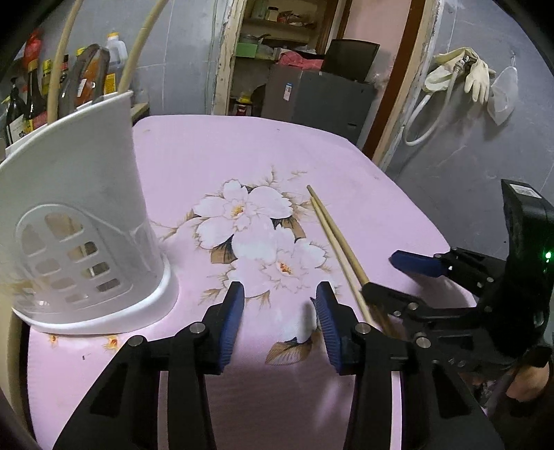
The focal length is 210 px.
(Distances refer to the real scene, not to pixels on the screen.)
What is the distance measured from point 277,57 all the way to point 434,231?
5.877ft

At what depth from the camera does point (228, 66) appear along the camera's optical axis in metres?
0.475

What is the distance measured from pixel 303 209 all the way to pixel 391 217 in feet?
0.405

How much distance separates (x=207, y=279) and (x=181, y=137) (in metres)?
0.255

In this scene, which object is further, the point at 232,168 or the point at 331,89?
the point at 331,89

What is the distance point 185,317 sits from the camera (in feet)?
0.411

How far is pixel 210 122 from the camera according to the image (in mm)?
347

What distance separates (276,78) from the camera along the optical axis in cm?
103.4

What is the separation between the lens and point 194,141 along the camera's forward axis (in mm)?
288

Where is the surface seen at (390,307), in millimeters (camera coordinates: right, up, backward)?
(82, -54, -134)

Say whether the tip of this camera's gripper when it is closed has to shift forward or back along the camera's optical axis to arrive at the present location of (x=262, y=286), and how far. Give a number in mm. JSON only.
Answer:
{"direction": "forward", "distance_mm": 21}

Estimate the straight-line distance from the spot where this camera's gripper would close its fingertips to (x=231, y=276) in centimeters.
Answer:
4.1

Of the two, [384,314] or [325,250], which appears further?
[325,250]

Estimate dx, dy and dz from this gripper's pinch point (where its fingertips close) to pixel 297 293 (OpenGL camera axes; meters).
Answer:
(0.015, -0.010, -0.024)

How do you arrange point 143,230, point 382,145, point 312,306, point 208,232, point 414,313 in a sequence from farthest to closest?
point 382,145 > point 208,232 > point 312,306 > point 414,313 > point 143,230

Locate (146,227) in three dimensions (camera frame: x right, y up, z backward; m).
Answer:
(-0.068, 0.003, -0.095)

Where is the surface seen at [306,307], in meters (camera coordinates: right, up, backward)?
(0.020, -0.054, -0.147)

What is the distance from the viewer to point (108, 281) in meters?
0.081

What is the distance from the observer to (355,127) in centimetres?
111.3

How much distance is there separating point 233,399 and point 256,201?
178mm

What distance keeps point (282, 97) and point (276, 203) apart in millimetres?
1078

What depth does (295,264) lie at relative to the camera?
0.568 feet

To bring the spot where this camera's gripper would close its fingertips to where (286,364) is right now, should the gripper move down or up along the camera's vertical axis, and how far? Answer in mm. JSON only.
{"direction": "down", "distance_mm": 47}

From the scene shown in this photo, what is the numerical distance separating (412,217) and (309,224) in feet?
0.561

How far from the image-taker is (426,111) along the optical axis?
635 mm

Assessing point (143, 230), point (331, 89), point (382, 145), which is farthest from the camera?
point (331, 89)
